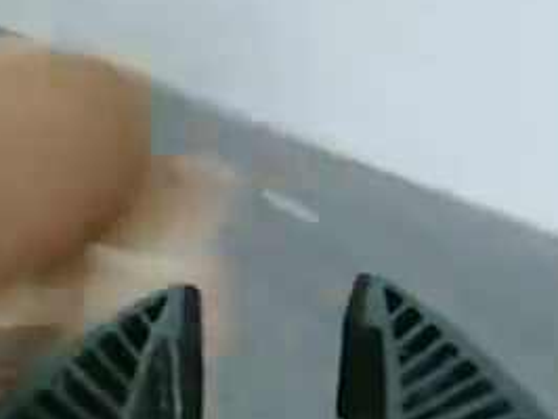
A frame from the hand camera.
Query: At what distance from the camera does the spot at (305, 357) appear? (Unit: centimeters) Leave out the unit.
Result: 41.4
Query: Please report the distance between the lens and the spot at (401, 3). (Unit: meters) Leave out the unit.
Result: 0.446
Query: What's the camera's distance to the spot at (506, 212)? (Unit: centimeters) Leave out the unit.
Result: 49.8
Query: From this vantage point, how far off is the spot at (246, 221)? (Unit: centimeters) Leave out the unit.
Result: 47.2
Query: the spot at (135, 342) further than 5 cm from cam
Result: Yep
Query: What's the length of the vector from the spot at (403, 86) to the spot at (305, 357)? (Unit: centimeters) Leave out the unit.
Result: 14.8
